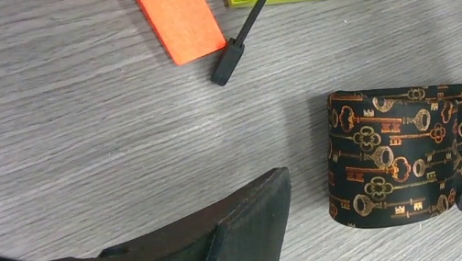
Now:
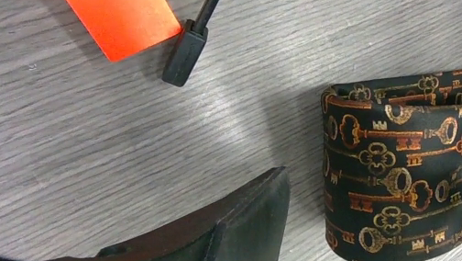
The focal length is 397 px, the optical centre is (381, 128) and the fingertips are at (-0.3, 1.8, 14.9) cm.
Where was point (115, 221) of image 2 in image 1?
[169, 186]
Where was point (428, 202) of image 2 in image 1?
[407, 175]
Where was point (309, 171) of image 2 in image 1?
[317, 160]
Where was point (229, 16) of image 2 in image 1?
[260, 37]
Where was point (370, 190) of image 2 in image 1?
[362, 164]
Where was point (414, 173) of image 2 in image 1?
[395, 150]
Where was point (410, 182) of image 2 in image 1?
[392, 157]
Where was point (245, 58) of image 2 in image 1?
[270, 68]
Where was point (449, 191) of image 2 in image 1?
[425, 169]
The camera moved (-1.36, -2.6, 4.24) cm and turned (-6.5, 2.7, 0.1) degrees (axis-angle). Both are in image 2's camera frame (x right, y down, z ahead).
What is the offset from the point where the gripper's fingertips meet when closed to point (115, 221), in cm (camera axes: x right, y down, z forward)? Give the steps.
Same point in image 1: (169, 186)
Lens distortion: small
With the camera's turn undone = (169, 186) rotated by (6.5, -2.7, -0.1) degrees = (147, 142)
Shift in y = 142 − 221 = -79 px
Pixels from centre = 142 − 128 = 14 px
Depth = (focal length × move down − pixels from centre × move ahead) / shift = (397 × (-2.6) − 14 × 4.24) / (-79) = (-1032.2 − 59.36) / (-79) = -1091.56 / (-79) = 13.8 cm
Right of the camera = (x − centre x) × depth / focal length = (115 − 381) × 13.8 / 397 = -9.2 cm
Down from the camera = (y − centre y) × depth / focal length = (221 − 128) × 13.8 / 397 = 3.2 cm
From the fingertips = (right, down, depth) − fingertips = (-9.2, 3.2, 13.8) − (-0.3, 1.8, 14.9) = (-8.9, 1.4, -1.1) cm
Is that point where the fingertips would close? no
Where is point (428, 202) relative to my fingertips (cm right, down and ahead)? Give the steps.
Same point in image 1: (407, 175)
Lens distortion: small
With the camera's turn undone = (407, 175) rotated by (6.5, -2.7, -0.1) degrees = (388, 130)
Shift in y = 130 − 202 = -72 px
Pixels from centre = 130 − 128 = 2 px
Depth = (focal length × move down − pixels from centre × move ahead) / shift = (397 × (-2.6) − 2 × 4.24) / (-72) = (-1032.2 − 8.48) / (-72) = -1040.68 / (-72) = 14.5 cm
Right of the camera = (x − centre x) × depth / focal length = (428 − 381) × 14.5 / 397 = 1.7 cm
Down from the camera = (y − centre y) × depth / focal length = (202 − 128) × 14.5 / 397 = 2.7 cm
From the fingertips = (right, down, depth) − fingertips = (1.7, 2.7, 14.5) − (-0.3, 1.8, 14.9) = (2.0, 0.9, -0.4) cm
Is that point where the fingertips would close? maybe
